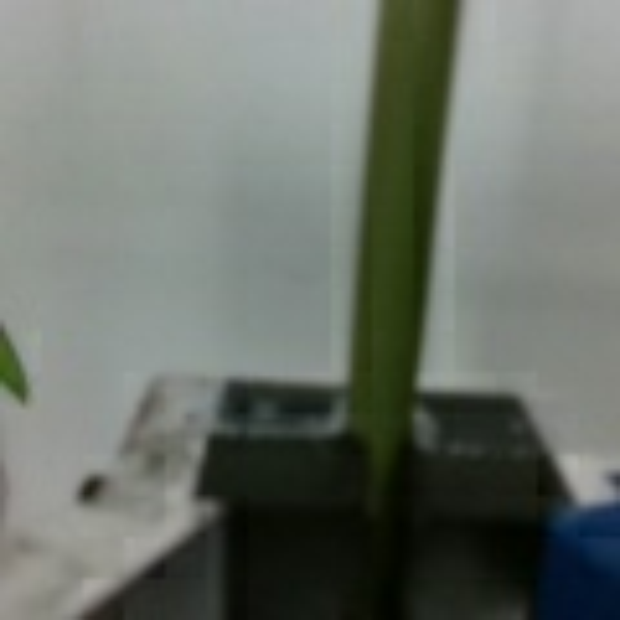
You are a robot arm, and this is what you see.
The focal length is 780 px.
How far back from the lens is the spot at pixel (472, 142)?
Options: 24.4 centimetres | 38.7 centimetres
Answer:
24.4 centimetres
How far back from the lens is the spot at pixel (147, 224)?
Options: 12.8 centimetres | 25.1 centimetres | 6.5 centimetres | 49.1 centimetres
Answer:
25.1 centimetres
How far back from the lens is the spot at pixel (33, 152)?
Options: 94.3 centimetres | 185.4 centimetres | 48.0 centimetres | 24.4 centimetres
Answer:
24.4 centimetres
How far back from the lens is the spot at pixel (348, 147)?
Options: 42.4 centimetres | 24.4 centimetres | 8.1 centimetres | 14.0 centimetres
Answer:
24.4 centimetres
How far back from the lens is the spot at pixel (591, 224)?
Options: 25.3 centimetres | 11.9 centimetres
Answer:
25.3 centimetres
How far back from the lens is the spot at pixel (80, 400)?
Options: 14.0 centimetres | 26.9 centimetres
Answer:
26.9 centimetres
